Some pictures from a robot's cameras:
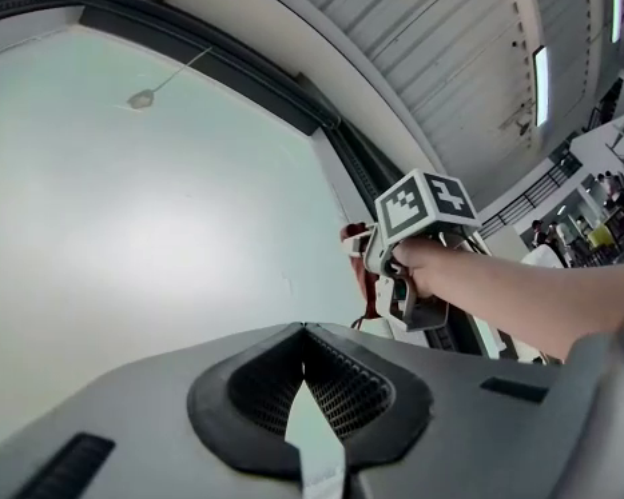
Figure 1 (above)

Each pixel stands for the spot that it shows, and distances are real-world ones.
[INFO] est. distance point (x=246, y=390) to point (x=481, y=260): 0.203 m
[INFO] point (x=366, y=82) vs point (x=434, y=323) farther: point (x=366, y=82)
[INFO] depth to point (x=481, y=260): 0.156 m
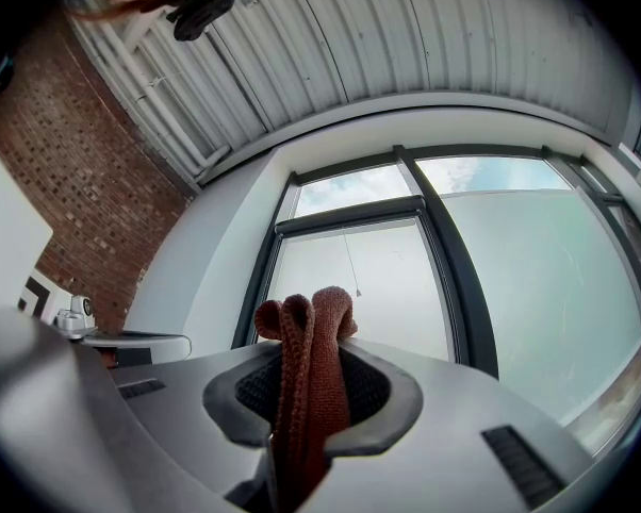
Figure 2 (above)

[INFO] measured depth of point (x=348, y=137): 1.092 m
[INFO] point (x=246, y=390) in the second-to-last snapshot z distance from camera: 0.067 m
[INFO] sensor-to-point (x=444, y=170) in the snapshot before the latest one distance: 2.267 m
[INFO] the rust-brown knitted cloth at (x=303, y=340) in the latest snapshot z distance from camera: 0.072 m
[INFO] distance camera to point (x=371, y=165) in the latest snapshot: 1.196 m
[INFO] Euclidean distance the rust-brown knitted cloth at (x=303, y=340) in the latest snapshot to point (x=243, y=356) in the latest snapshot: 0.034 m
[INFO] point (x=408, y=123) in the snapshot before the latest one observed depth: 1.511 m
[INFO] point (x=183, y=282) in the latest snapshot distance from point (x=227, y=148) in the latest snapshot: 1.613 m
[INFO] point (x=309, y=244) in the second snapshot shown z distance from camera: 0.955 m
